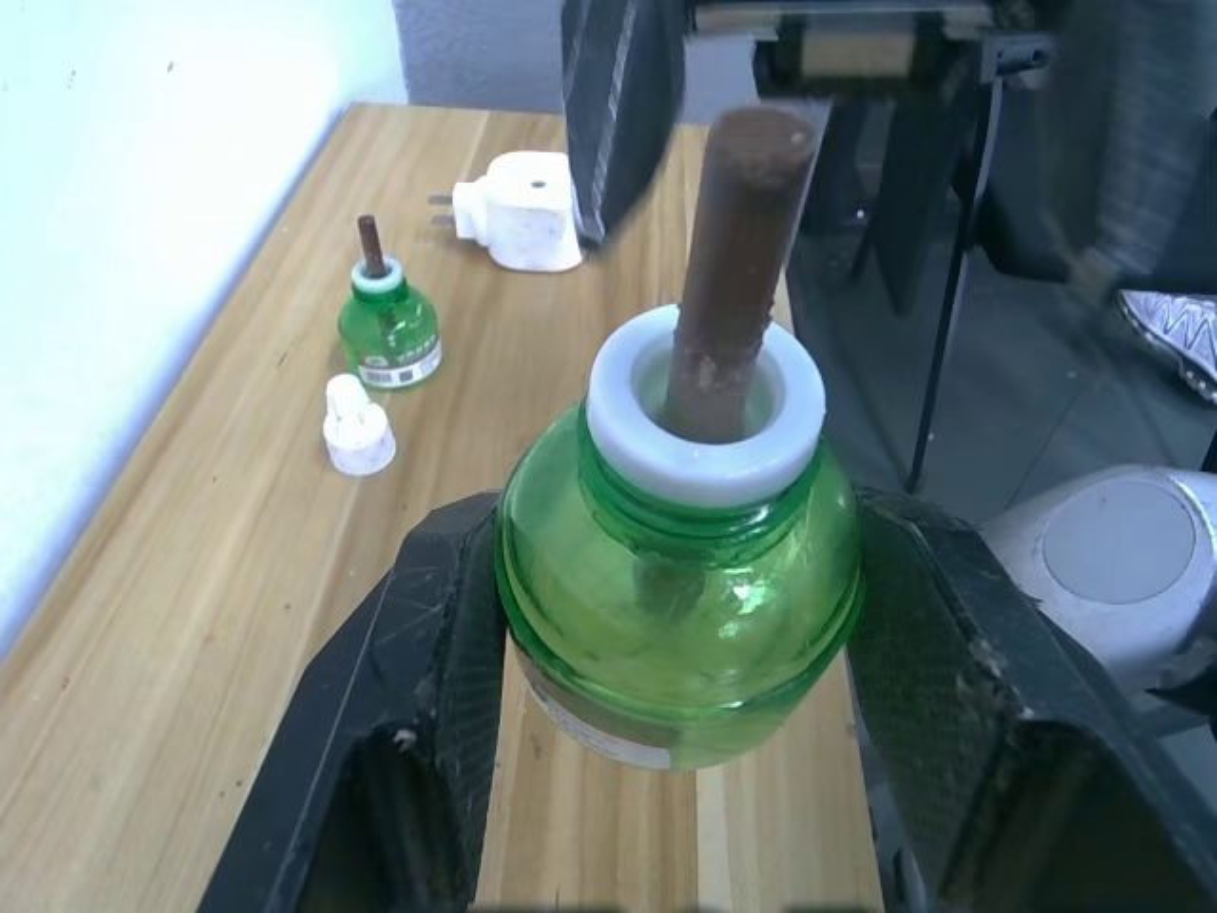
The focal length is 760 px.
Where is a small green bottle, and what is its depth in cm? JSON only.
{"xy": [674, 581], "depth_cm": 7.3}
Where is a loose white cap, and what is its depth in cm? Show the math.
Location: (356, 428)
Edges: (324, 435), (385, 414)
Size in the image = √((385 - 324)² + (435 - 414)²) = 65 px
True size ≈ 2.6 cm
Distance from the camera = focal length · true size / size in the image = 760 · 2.6 / 65 = 30.4 cm
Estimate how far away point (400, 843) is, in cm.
6.3
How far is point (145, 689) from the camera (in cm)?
24.5
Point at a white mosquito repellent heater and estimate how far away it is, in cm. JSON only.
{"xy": [518, 208], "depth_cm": 38.6}
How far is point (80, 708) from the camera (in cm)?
24.0
